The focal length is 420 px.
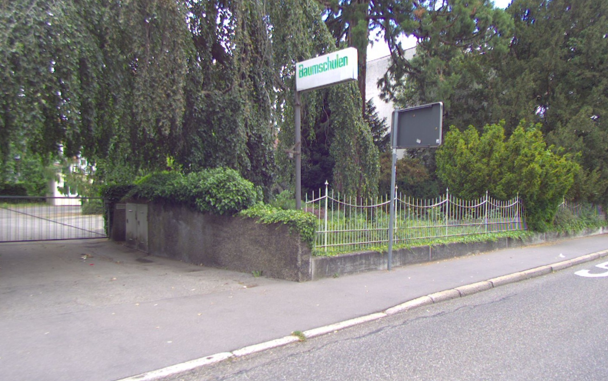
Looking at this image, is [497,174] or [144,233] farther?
[497,174]

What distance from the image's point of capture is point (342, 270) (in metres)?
7.97

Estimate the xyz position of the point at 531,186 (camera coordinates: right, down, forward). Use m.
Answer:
(7.34, -0.10, 14.01)

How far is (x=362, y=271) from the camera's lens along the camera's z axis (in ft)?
27.2

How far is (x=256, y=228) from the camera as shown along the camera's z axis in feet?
25.9

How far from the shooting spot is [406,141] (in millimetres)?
8519

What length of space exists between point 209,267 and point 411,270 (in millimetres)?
4092

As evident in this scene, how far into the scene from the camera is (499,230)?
13.0 meters

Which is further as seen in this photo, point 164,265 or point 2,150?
point 2,150

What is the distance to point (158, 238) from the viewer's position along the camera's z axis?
9.68 meters

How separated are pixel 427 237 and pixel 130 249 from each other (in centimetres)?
766

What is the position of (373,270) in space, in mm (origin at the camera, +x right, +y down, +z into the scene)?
(1385, 1534, 8474)

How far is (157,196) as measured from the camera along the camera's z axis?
371 inches

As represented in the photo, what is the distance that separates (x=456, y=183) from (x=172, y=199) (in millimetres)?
10702

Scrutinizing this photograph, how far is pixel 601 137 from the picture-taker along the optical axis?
1827 centimetres

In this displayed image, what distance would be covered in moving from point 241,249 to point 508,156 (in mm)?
10879

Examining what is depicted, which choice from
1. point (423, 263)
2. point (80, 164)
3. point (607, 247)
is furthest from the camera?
point (80, 164)

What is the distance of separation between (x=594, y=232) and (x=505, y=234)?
9.12 metres

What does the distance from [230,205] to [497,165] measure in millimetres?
10316

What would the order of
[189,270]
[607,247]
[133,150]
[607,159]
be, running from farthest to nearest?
[607,159] → [607,247] → [133,150] → [189,270]

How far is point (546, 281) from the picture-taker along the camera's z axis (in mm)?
8717

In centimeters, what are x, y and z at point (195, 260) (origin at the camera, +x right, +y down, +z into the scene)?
(-232, 143, 889)

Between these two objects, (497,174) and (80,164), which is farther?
(80,164)
